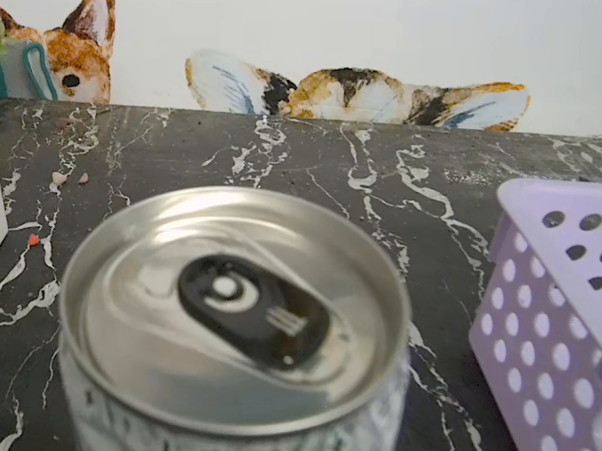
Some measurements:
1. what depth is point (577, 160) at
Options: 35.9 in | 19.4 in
19.4 in
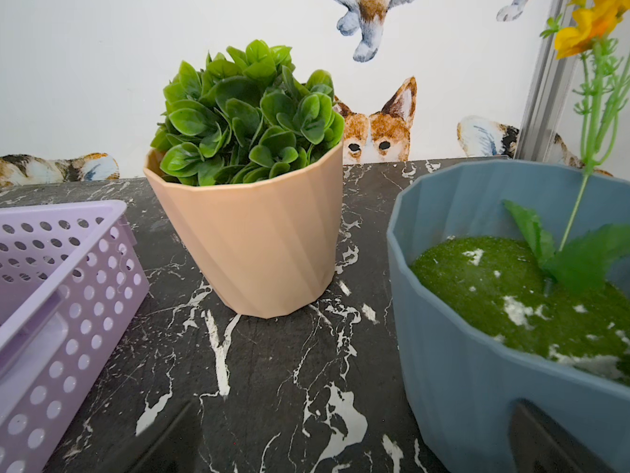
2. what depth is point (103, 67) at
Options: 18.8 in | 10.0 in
18.8 in
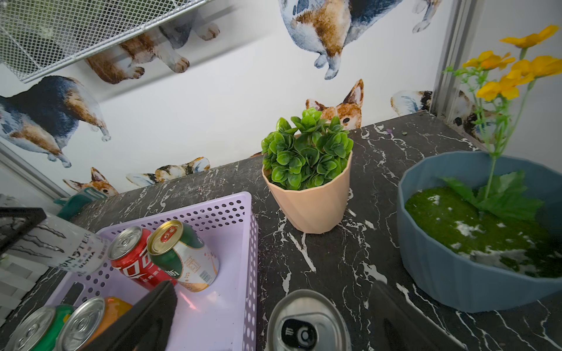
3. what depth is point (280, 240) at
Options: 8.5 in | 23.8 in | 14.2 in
14.2 in
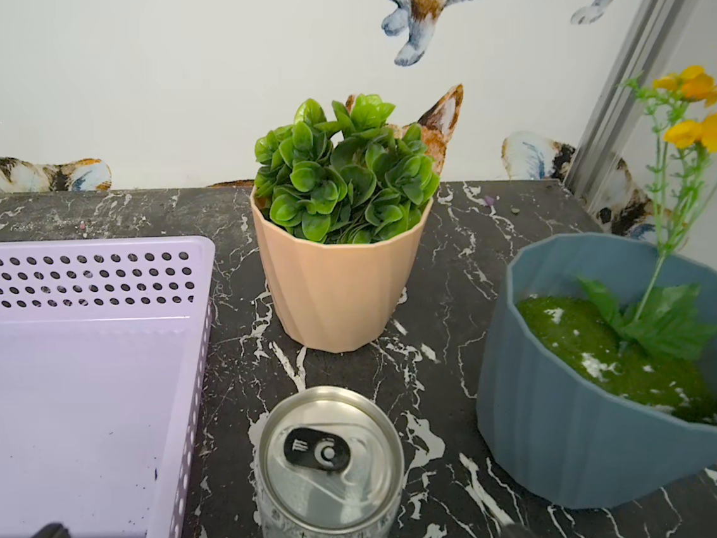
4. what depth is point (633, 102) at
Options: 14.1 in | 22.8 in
22.8 in
